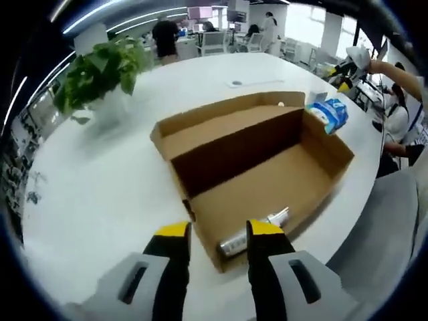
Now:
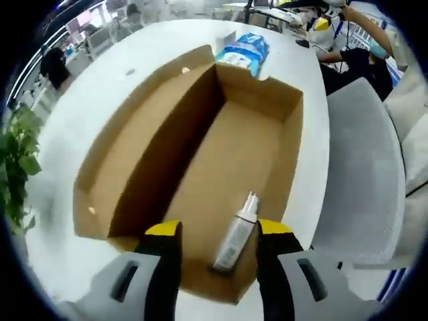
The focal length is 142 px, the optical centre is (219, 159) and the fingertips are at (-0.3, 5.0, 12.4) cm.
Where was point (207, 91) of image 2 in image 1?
[288, 126]
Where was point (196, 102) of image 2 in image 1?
[275, 130]
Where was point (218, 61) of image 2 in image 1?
[306, 108]
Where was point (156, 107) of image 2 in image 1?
[246, 116]
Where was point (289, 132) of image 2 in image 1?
[330, 185]
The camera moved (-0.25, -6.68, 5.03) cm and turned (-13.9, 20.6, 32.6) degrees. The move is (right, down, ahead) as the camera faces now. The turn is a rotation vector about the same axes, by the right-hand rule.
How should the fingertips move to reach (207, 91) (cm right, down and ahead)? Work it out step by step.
In image 1: (288, 126)
Lens distortion: too large to triangulate
Estimated depth ≈ 21.4 cm
Right of the camera ≈ -1.9 cm
Down from the camera ≈ -11.2 cm
Offset = (right, down, depth) − fingertips = (-1.9, -11.2, 21.4) − (-0.3, 5.0, 12.4) = (-1.6, -16.2, 9.0) cm
If I closed now, would that point be between the fingertips? no
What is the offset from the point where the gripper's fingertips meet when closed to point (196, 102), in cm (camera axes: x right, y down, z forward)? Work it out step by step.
In image 1: (275, 130)
Lens distortion: too large to triangulate
Estimated depth ≈ 20.0 cm
Right of the camera ≈ -3.4 cm
Down from the camera ≈ -8.6 cm
Offset = (right, down, depth) − fingertips = (-3.4, -8.6, 20.0) − (-0.3, 5.0, 12.4) = (-3.1, -13.6, 7.6) cm
If I closed now, would that point be between the fingertips? no
